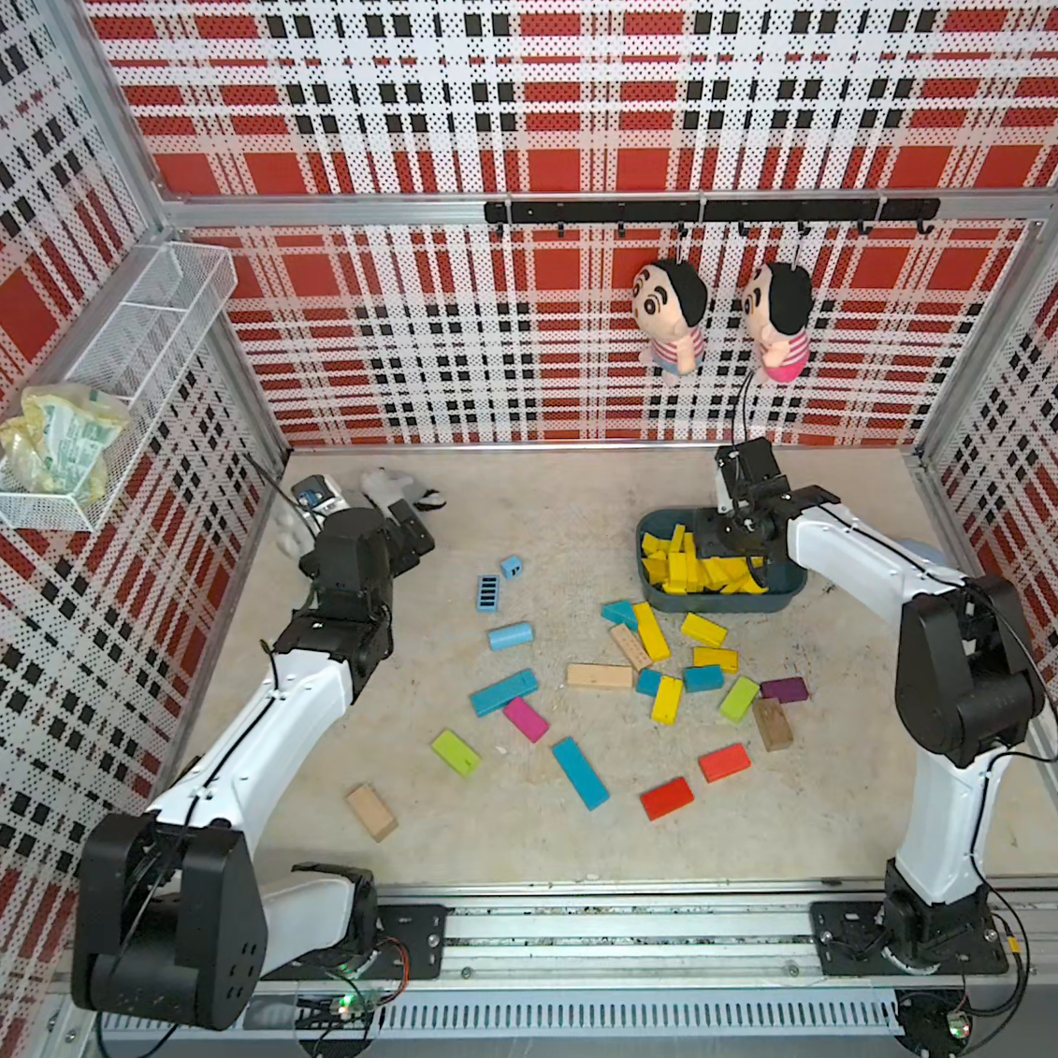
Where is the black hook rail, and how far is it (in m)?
(498, 214), 0.897 m
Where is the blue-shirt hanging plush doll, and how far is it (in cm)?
(669, 297), 92.4 cm
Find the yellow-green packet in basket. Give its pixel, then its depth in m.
(60, 438), 0.637 m
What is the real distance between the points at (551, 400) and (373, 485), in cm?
35.8
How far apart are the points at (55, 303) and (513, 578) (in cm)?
65.2
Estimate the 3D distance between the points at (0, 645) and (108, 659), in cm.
15.9
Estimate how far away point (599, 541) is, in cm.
110.8
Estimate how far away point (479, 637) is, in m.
0.99
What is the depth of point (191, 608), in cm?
101.0
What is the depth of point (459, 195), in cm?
91.5
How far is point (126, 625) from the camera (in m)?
0.86
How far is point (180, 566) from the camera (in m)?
0.98
